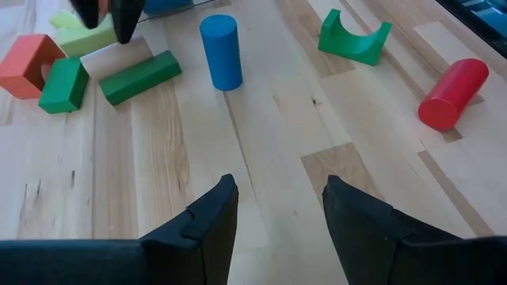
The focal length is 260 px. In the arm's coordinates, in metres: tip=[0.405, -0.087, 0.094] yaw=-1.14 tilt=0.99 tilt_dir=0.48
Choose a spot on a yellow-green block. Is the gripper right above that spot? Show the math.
Yellow-green block: at (80, 40)
Spot straight below the gripper: (281, 243)
Error right in the picture ≈ -0.191 m
Error up in the picture ≈ 0.188 m
Picture right, in the arm's axes = (cos(yaw), sin(yaw)) = (cos(-1.14), sin(-1.14)) = (0.418, -0.909)
Picture up, in the arm's axes = (-sin(yaw), cos(yaw)) = (0.909, 0.418)
Move = error right × picture right + error up × picture up = -0.191 × (0.418, -0.909) + 0.188 × (0.909, 0.418) = (0.091, 0.252) m
Goal = tip + move = (0.405, -0.087) + (0.091, 0.252) = (0.496, 0.165) m
Distance to move = √(0.091² + 0.252²) = 0.268 m
Lined up (within 0.02 m)? 0.268 ≥ 0.02, so no
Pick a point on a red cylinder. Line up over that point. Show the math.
Red cylinder: at (458, 85)
Spot straight below the gripper: (281, 243)
Error right in the picture ≈ 0.146 m
Error up in the picture ≈ 0.108 m
Picture right, in the arm's axes = (cos(yaw), sin(yaw)) = (cos(-1.14), sin(-1.14)) = (0.418, -0.909)
Picture up, in the arm's axes = (-sin(yaw), cos(yaw)) = (0.909, 0.418)
Move = error right × picture right + error up × picture up = 0.146 × (0.418, -0.909) + 0.108 × (0.909, 0.418) = (0.159, -0.088) m
Goal = tip + move = (0.405, -0.087) + (0.159, -0.088) = (0.564, -0.175) m
Distance to move = √(0.159² + (-0.088)²) = 0.182 m
Already lined up (within 0.02 m)? 0.182 ≥ 0.02, so no
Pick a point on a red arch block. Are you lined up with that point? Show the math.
Red arch block: at (34, 51)
Spot straight below the gripper: (281, 243)
Error right in the picture ≈ -0.227 m
Error up in the picture ≈ 0.168 m
Picture right, in the arm's axes = (cos(yaw), sin(yaw)) = (cos(-1.14), sin(-1.14)) = (0.418, -0.909)
Picture up, in the arm's axes = (-sin(yaw), cos(yaw)) = (0.909, 0.418)
Move = error right × picture right + error up × picture up = -0.227 × (0.418, -0.909) + 0.168 × (0.909, 0.418) = (0.058, 0.277) m
Goal = tip + move = (0.405, -0.087) + (0.058, 0.277) = (0.463, 0.190) m
Distance to move = √(0.058² + 0.277²) = 0.283 m
Lined up (within 0.02 m)? 0.283 ≥ 0.02, so no
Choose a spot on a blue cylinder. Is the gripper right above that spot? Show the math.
Blue cylinder: at (219, 27)
Spot straight below the gripper: (281, 243)
Error right in the picture ≈ -0.039 m
Error up in the picture ≈ 0.142 m
Picture right, in the arm's axes = (cos(yaw), sin(yaw)) = (cos(-1.14), sin(-1.14)) = (0.418, -0.909)
Picture up, in the arm's axes = (-sin(yaw), cos(yaw)) = (0.909, 0.418)
Move = error right × picture right + error up × picture up = -0.039 × (0.418, -0.909) + 0.142 × (0.909, 0.418) = (0.113, 0.095) m
Goal = tip + move = (0.405, -0.087) + (0.113, 0.095) = (0.518, 0.008) m
Distance to move = √(0.113² + 0.095²) = 0.148 m
Lined up (within 0.02 m)? 0.148 ≥ 0.02, so no
